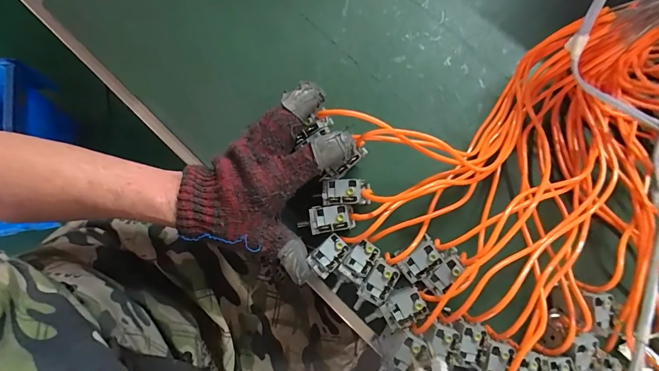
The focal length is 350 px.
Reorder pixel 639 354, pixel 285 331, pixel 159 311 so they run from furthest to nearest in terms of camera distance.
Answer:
1. pixel 285 331
2. pixel 159 311
3. pixel 639 354

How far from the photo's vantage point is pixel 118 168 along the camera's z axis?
0.326m

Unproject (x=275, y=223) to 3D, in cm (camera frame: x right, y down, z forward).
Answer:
(-5.0, 3.5, 32.4)

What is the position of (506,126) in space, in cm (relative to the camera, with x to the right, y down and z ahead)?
(19.0, -6.3, 37.6)

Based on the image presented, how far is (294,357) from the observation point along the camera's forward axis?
409mm

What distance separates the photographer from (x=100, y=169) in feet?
1.042

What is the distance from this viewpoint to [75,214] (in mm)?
322

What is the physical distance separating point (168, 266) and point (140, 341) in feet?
0.247

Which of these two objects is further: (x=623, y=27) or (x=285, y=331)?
(x=285, y=331)

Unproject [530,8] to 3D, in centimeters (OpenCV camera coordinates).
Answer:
(24.1, -21.1, 41.9)

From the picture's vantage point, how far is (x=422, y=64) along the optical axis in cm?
40.0

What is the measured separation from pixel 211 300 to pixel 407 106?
0.990 ft

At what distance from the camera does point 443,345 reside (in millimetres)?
300

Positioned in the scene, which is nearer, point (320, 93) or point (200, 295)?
point (320, 93)

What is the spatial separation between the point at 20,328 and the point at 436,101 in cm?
40.9

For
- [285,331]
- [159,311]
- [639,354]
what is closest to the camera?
[639,354]

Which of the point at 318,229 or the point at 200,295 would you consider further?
the point at 200,295

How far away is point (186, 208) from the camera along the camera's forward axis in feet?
1.024

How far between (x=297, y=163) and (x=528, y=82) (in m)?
0.267

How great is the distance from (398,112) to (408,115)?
0.012m

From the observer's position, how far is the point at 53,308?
25.6 cm

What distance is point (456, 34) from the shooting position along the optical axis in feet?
1.350

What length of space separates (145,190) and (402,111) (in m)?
0.275
